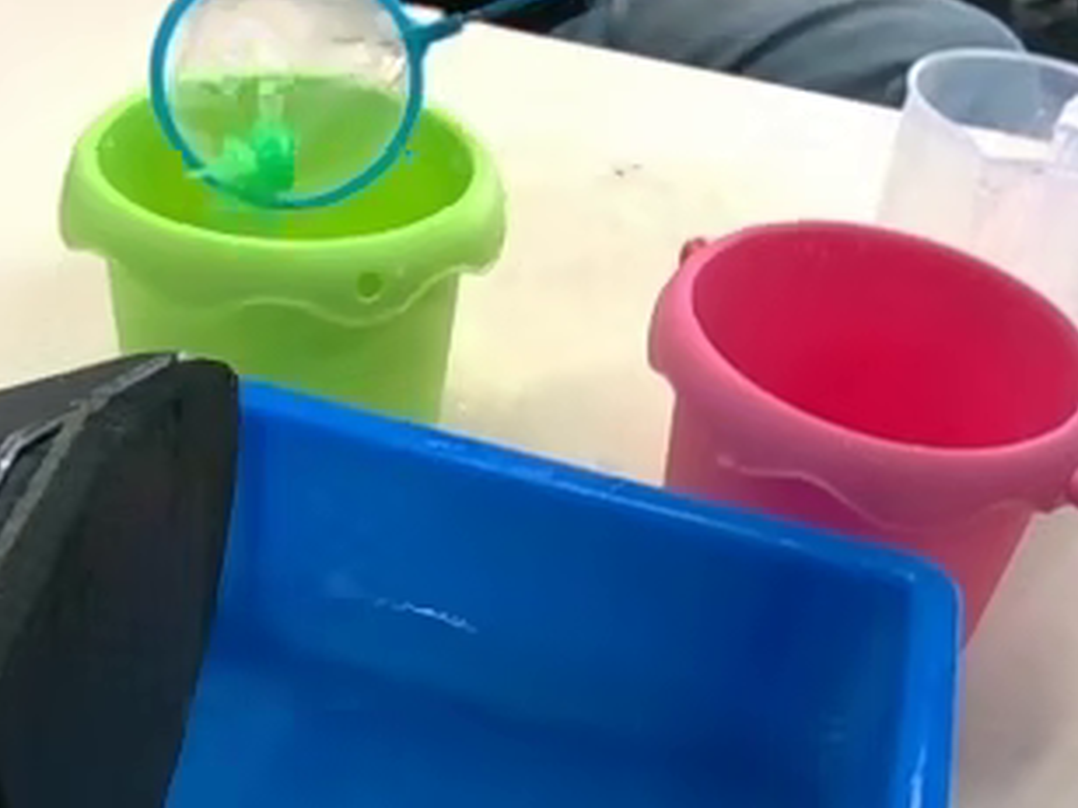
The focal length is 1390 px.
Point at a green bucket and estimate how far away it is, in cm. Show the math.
Pixel: (330, 299)
Edge pixels: (69, 180), (460, 274)
Size in the image = √((460 − 69)² + (274 − 180)²) = 402 px
Actual size ≈ 10.3 cm
Distance = focal length × actual size ÷ size in the image = 1390 × 10.3 ÷ 402 = 35.6 cm
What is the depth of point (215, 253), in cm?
34.8
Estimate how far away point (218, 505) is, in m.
0.097
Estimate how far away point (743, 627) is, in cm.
31.1
